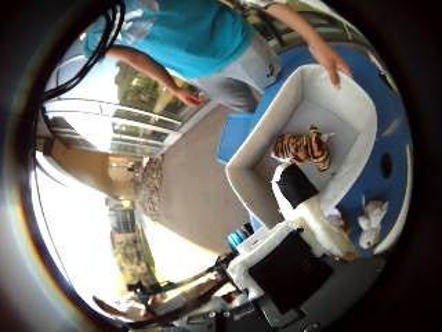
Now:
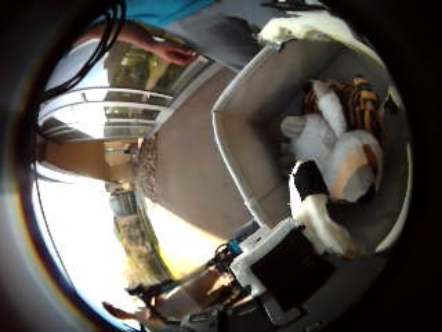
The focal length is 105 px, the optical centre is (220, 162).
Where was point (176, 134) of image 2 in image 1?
[182, 156]
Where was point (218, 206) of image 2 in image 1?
[219, 223]
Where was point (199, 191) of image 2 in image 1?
[201, 209]
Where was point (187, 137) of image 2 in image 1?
[192, 159]
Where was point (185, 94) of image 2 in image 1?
[192, 121]
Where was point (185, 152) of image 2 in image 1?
[190, 173]
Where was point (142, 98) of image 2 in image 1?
[151, 120]
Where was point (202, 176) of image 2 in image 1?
[205, 195]
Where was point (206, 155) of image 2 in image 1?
[209, 176]
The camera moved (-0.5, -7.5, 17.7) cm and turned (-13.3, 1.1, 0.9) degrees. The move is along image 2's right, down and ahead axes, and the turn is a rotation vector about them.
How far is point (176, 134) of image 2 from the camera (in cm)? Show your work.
In image 1: (182, 156)
Lens distortion: small
Corrected for the turn = (182, 156) rotated by (13.3, -1.1, -0.9) degrees = (178, 131)
Shift in y = 131 - 134 = -3 px, too small to triangulate
Depth by eye ~ 229.4 cm
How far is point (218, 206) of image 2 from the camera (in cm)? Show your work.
In image 1: (219, 223)
Lens distortion: too large to triangulate
Depth by eye ~ 150.4 cm
